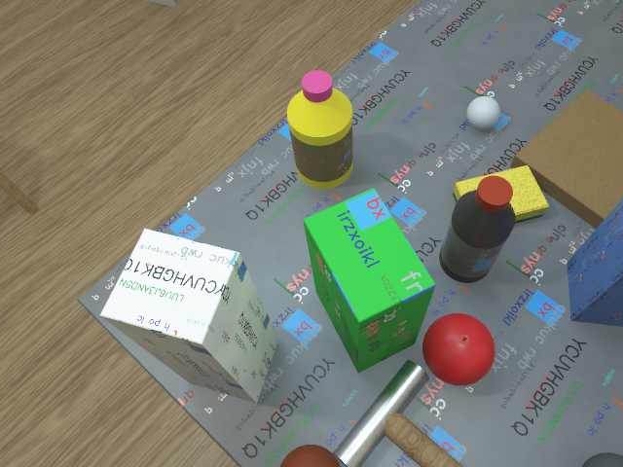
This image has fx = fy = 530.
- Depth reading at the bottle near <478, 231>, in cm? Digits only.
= 46.4
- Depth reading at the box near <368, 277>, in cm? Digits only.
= 39.3
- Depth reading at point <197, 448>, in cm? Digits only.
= 112.4
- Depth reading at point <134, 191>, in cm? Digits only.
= 144.0
